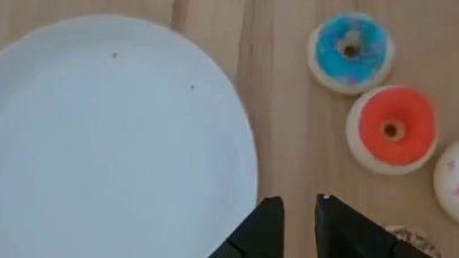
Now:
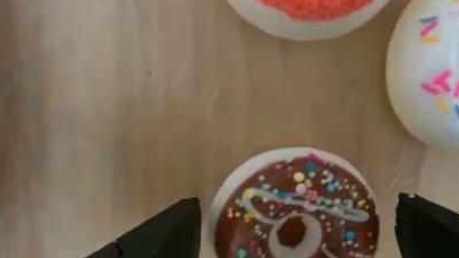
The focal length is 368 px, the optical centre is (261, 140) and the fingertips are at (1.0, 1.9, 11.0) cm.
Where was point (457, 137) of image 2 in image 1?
out of view
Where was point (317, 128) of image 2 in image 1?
[405, 217]
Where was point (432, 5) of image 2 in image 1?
[450, 157]
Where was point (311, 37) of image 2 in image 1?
[397, 174]
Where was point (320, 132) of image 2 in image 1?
[406, 220]
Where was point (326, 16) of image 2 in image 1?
[403, 164]
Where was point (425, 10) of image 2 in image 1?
[448, 159]
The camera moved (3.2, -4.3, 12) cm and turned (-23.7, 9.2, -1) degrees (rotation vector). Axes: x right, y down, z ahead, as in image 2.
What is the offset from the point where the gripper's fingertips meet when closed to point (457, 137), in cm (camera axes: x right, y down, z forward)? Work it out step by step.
Match in image 1: out of view, so can't triangulate
Estimated depth ~ 9.8 cm
Right of the camera = (x - centre x) * depth / focal length = (457 - 261) * 9.8 / 368 = 5.2 cm
Down from the camera = (y - centre y) * depth / focal length = (137 - 140) * 9.8 / 368 = -0.1 cm
Offset = (right, down, depth) - fingertips = (5.2, -0.1, 9.8) - (1.0, 1.9, 11.0) = (4.2, -2.0, -1.2) cm
Would closing now pinch that exact spot? no
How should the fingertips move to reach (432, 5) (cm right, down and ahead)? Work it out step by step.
Match in image 1: (450, 157)
Lens distortion: small
With the camera's turn undone = (450, 157) rotated by (23.7, -9.2, 1) degrees = (390, 5)
Shift in x = 390 - 432 = -42 px
Pixels from centre = 390 - 261 = 129 px
Depth = (focal length * move right - pixels from centre * move ahead) / shift = (368 * 3.2 - 129 * 12) / (-42) = (1177.6 - 1548) / (-42) = -370.4 / (-42) = 8.8 cm
Right of the camera = (x - centre x) * depth / focal length = (432 - 261) * 8.8 / 368 = 4.1 cm
Down from the camera = (y - centre y) * depth / focal length = (5 - 140) * 8.8 / 368 = -3.2 cm
Offset = (right, down, depth) - fingertips = (4.1, -3.2, 8.8) - (1.0, 1.9, 11.0) = (3.1, -5.1, -2.2) cm
Would closing now pinch that exact spot? no
